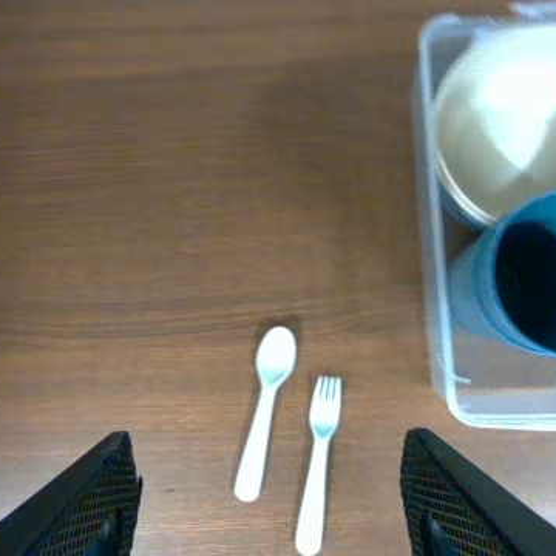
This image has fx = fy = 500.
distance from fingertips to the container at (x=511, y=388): 42 centimetres.
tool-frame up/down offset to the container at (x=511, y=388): Down by 22 centimetres.
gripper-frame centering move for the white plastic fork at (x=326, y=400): Right by 5 centimetres, then down by 23 centimetres.
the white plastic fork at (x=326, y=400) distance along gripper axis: 29 centimetres.
